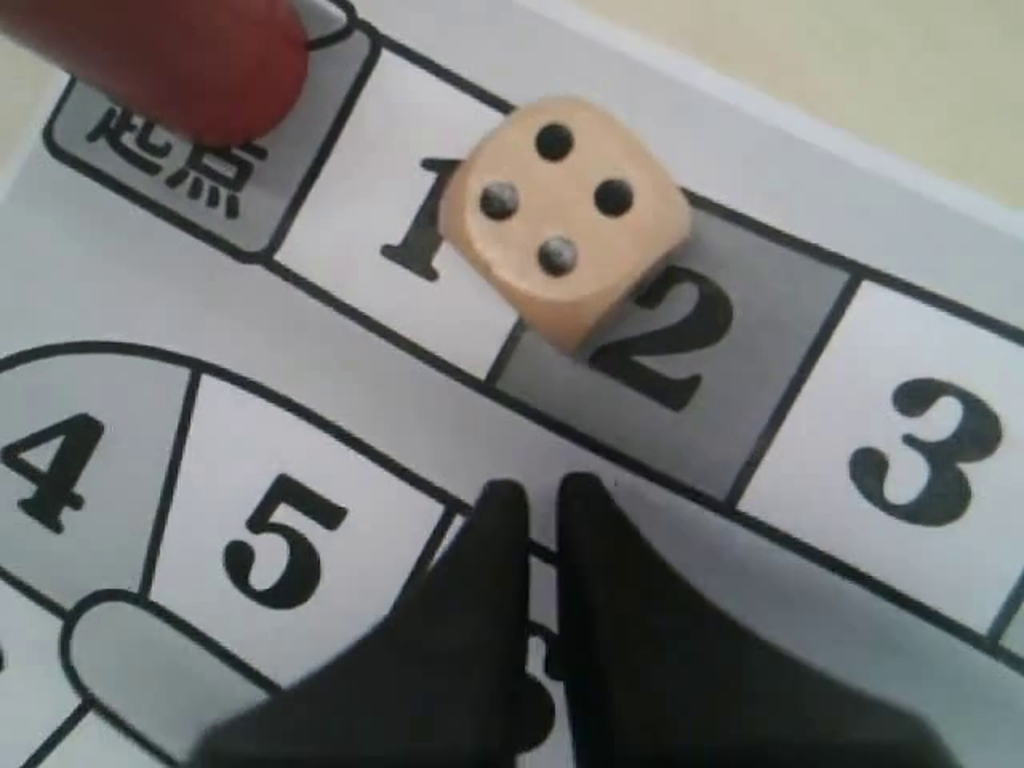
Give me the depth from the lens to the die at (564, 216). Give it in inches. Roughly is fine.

Somewhere near 4 in.

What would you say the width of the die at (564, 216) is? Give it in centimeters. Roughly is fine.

It's about 3 cm across.

